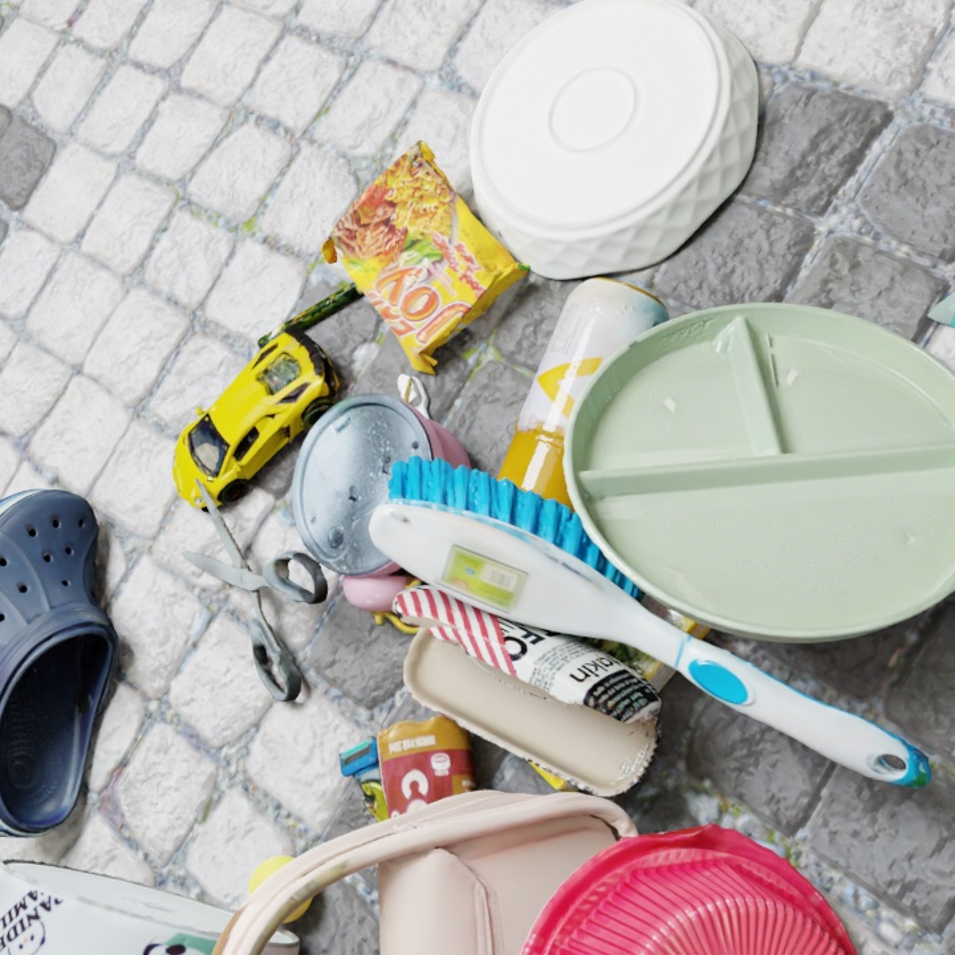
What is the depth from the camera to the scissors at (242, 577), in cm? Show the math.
Opposite edges: (198, 484), (292, 702)
True span parallel to the image plane ≈ 16.1 cm
Apparent span = √((292 − 198)² + (702 − 484)²) = 237 px
Focal length ≈ 1220 px
Distance = focal length × true span / apparent span = 1220 × 16.1 / 237 = 82.9 cm
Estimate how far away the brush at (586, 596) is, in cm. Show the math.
Opposite edges: (370, 518), (926, 759)
True span parallel to the image plane ≈ 32.4 cm
Apparent span = √((926 − 370)² + (759 − 518)²) = 606 px
Distance = focal length × true span / apparent span = 1220 × 32.4 / 606 = 65.2 cm
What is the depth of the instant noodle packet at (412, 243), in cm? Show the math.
Opposite edges: (366, 187), (475, 319)
True span parallel to the image plane ≈ 11.7 cm
Apparent span = √((475 − 366)² + (319 − 187)²) = 171 px
Distance = focal length × true span / apparent span = 1220 × 11.7 / 171 = 83.5 cm
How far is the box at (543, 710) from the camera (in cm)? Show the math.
Opposite edges: (392, 606), (656, 738)
True span parallel to the image plane ≈ 16.5 cm
Apparent span = √((656 − 392)² + (738 − 606)²) = 295 px
Distance = focal length × true span / apparent span = 1220 × 16.5 / 295 = 68.2 cm
